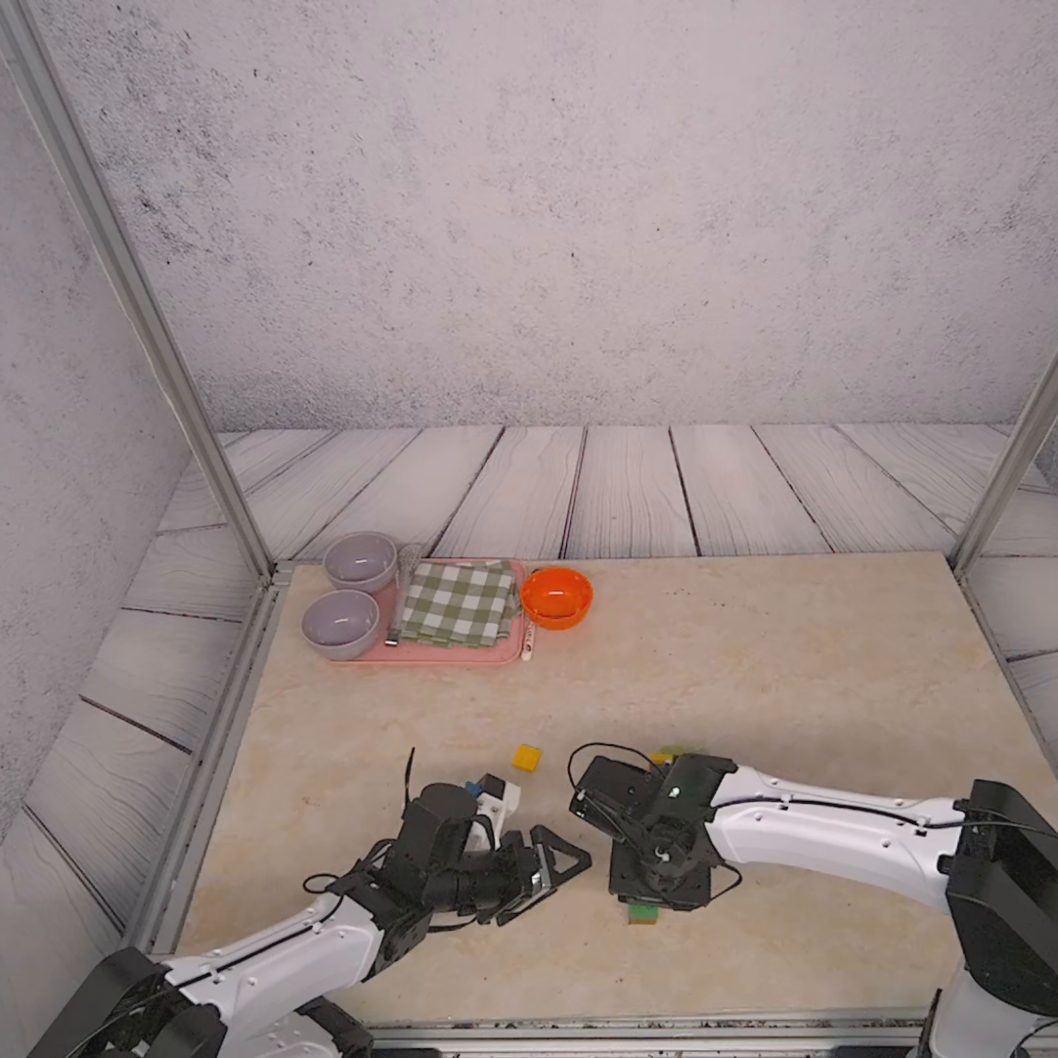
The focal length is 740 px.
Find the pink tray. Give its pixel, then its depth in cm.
(391, 648), 111.6 cm
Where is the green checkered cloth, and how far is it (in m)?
(472, 603), 1.166 m
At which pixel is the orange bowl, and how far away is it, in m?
(554, 599), 1.132 m
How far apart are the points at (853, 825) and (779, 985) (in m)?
0.402
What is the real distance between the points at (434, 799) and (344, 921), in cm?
13.3
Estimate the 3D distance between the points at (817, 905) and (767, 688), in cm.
31.1
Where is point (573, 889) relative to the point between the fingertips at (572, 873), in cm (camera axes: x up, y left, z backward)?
-4.1, -0.1, -6.5
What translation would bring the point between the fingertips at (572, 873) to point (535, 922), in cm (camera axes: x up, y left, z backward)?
-7.0, 4.3, -3.8
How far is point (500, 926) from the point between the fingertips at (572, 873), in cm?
9.6
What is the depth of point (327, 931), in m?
0.575
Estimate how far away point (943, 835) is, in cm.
47.8
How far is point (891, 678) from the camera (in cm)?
108.9
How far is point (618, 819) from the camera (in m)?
0.653
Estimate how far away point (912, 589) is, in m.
1.214
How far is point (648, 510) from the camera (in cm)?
119.7
